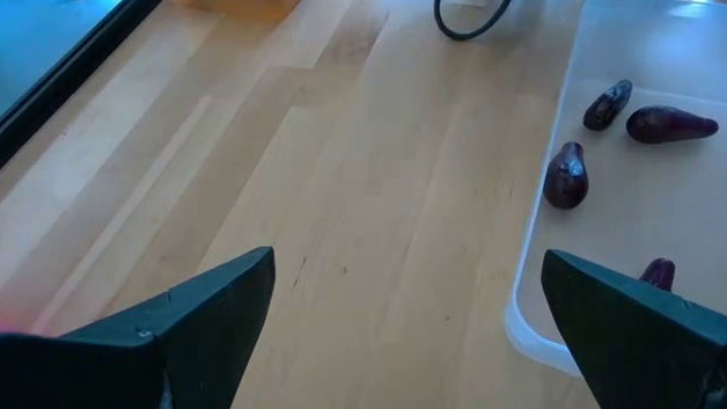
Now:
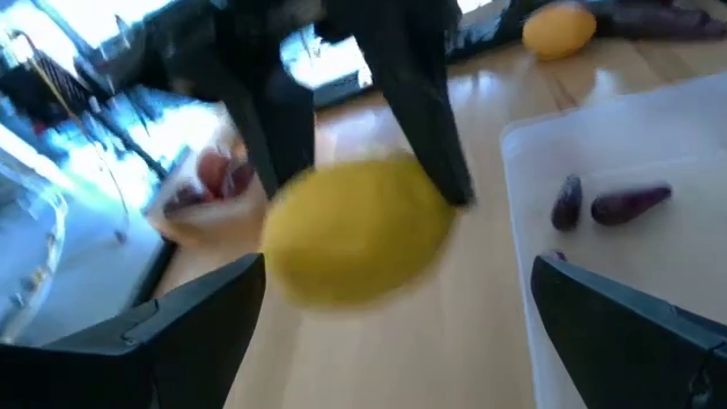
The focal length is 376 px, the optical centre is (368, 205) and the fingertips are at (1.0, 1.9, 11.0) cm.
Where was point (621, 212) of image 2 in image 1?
[660, 129]
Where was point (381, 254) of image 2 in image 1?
out of view
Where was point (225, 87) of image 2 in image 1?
out of view
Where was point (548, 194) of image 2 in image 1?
[593, 89]
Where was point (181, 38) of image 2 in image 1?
out of view
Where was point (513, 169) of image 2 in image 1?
[581, 42]
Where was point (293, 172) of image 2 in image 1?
out of view
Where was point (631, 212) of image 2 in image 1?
[669, 135]
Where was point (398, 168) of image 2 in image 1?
out of view
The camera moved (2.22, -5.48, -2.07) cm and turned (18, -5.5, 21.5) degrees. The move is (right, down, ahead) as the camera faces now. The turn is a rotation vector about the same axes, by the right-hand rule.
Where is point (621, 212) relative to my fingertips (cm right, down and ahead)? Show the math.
Match in image 1: (660, 129)
Lens distortion: small
With the camera's turn undone = (660, 129) rotated by (-18, 5.5, -21.5) degrees = (673, 134)
Parallax in y = 134 - 212 = -78 px
Pixels from centre = 134 - 205 = -71 px
Depth = (focal length * move down - pixels from centre * move ahead) / parallax = (376 * (-5.48) - (-71) * (-2.07)) / (-78) = (-2060.48 - 146.97) / (-78) = -2207.45 / (-78) = 28.3 cm
Right of the camera ≈ 19.3 cm
Down from the camera ≈ 0.5 cm
Offset = (right, down, depth) - fingertips = (19.3, 0.5, 28.3) - (1.0, 1.9, 11.0) = (18.3, -1.4, 17.3) cm
If I closed now, would that point be between the fingertips? no
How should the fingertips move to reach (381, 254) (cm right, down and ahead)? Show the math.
Match in image 1: out of view, so can't triangulate
Depth by eye ≈ 11.1 cm
Right of the camera = (x - centre x) * depth / focal length = (381 - 368) * 11.1 / 376 = 0.4 cm
Down from the camera = (y - centre y) * depth / focal length = (254 - 205) * 11.1 / 376 = 1.4 cm
Offset = (right, down, depth) - fingertips = (0.4, 1.4, 11.1) - (1.0, 1.9, 11.0) = (-0.6, -0.5, 0.1) cm
If I closed now, would that point be between the fingertips? yes
